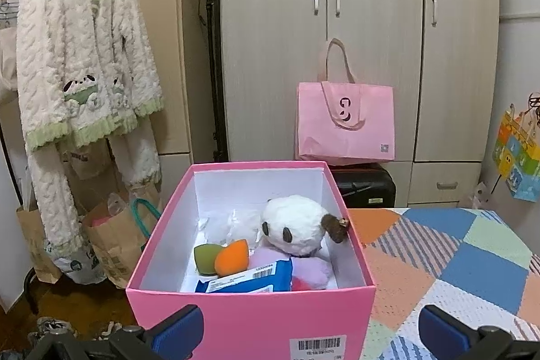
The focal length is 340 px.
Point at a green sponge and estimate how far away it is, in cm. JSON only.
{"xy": [207, 258], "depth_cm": 40.1}
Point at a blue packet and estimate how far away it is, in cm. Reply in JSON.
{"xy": [254, 280], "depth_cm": 35.0}
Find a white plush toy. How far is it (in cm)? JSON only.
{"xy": [295, 226], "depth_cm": 38.4}
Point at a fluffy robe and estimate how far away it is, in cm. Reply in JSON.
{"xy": [83, 64], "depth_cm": 67.9}
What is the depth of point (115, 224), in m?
0.981
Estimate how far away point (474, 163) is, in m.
1.290
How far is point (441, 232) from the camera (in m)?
0.531
